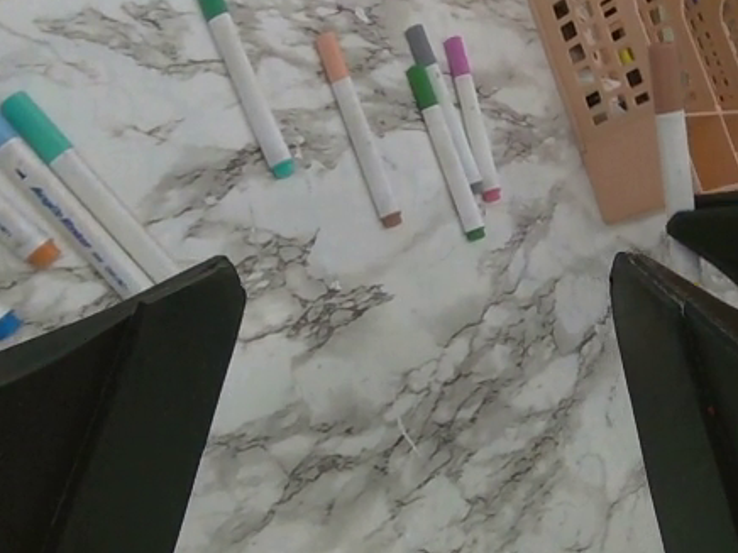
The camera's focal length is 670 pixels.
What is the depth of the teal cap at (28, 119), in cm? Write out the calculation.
True span ≈ 3.0 cm
Edge pixels: (9, 97), (59, 154)
Apparent span = sqrt((59 - 9)^2 + (154 - 97)^2) = 76 px
Distance from the camera = focal length * true span / apparent span = 670 * 3.0 / 76 = 26.4 cm
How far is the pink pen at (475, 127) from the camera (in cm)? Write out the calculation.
True span ≈ 12.3 cm
Edge pixels: (452, 37), (494, 201)
Apparent span = sqrt((494 - 452)^2 + (201 - 37)^2) = 169 px
Distance from the camera = focal length * true span / apparent span = 670 * 12.3 / 169 = 48.8 cm
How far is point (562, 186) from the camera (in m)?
0.524
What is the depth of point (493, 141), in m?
0.485
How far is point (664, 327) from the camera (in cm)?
11.4
